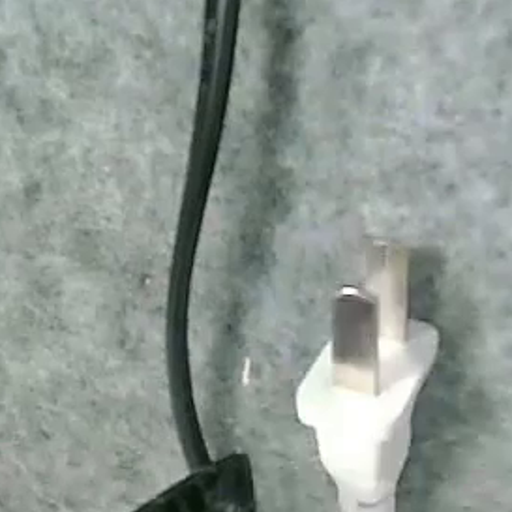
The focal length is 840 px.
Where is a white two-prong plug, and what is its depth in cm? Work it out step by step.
Pixel: (357, 394)
Endpoints: (338, 498), (395, 245)
Size in pixels = sqrt((395 - 338)^2 + (498 - 245)^2) = 259 px
Real size ≈ 3.9 cm
Depth = focal length * real size / size in pixels = 840 * 3.9 / 259 = 12.6 cm
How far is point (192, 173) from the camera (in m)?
0.12
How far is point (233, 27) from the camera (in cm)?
10.8
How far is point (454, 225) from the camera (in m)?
0.12
